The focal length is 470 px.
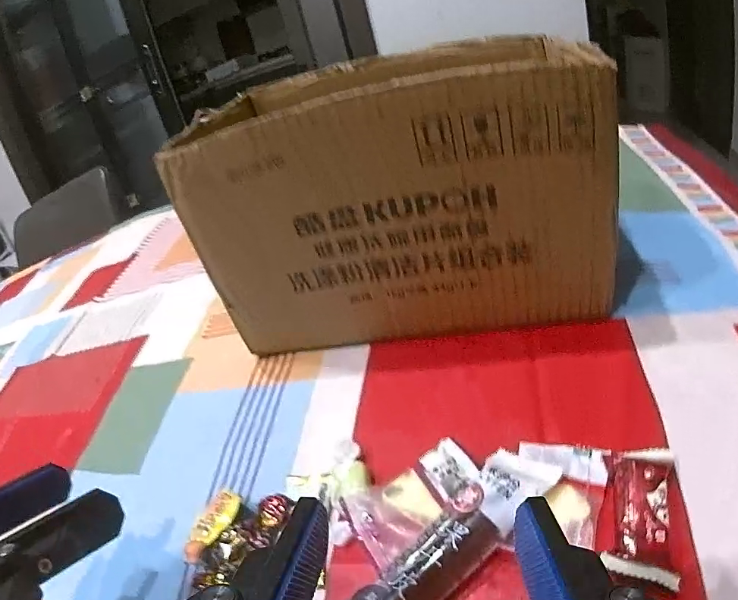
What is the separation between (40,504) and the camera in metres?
0.151

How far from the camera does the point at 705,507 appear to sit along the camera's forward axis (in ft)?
0.480

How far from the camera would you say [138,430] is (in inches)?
11.42

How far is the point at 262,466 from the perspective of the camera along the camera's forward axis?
23.5 centimetres

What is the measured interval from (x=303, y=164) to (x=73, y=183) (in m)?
0.842

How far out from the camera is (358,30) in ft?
3.897

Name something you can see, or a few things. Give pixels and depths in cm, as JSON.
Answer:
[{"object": "table", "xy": [566, 381], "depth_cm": 22.6}, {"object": "cardboard box", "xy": [406, 200], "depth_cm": 22.5}]

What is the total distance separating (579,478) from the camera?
0.173 metres

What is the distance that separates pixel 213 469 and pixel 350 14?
4.246ft

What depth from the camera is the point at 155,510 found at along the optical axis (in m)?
0.229

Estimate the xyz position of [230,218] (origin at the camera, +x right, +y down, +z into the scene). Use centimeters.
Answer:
(-7.5, -4.6, 24.4)

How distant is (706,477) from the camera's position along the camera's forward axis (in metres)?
0.157

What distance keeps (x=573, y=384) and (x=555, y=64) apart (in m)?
0.158

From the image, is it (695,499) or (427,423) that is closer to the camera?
(695,499)

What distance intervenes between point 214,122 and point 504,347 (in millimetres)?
238

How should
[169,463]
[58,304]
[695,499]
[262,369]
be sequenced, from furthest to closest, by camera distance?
[58,304] > [262,369] > [169,463] > [695,499]

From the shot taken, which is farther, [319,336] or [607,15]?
[607,15]

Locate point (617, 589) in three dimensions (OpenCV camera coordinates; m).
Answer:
(0.045, 0.052, 0.065)
